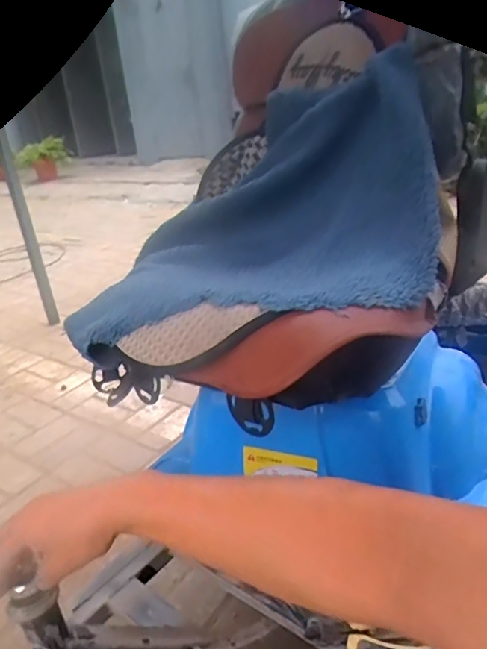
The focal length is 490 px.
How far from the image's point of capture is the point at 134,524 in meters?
0.390

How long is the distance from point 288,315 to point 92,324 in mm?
248

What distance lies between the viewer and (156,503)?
38.9cm

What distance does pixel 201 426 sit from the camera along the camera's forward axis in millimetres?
763

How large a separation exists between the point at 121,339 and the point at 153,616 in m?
0.378

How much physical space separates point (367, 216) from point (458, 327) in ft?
1.455

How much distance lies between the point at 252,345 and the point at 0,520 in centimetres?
91.6

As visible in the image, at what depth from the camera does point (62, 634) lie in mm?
453

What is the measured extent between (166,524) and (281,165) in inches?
19.39

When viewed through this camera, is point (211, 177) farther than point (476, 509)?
Yes

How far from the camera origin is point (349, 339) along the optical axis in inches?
16.87

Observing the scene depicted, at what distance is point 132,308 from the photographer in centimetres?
56.1

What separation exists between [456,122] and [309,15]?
24.7cm

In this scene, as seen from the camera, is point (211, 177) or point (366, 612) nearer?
point (366, 612)

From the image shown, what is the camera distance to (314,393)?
0.457 metres

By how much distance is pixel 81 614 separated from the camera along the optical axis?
68.7cm

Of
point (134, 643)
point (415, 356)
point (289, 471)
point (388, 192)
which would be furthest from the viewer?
point (415, 356)

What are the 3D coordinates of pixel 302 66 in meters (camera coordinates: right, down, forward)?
(0.083, -0.365, 0.698)

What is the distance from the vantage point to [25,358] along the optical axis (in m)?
1.859

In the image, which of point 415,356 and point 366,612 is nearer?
point 366,612

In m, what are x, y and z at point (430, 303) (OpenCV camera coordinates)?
(0.191, -0.022, 0.502)

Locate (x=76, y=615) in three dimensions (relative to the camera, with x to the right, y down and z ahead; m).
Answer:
(-0.232, 0.406, 0.686)

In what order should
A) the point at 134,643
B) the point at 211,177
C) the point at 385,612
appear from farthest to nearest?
the point at 211,177, the point at 134,643, the point at 385,612
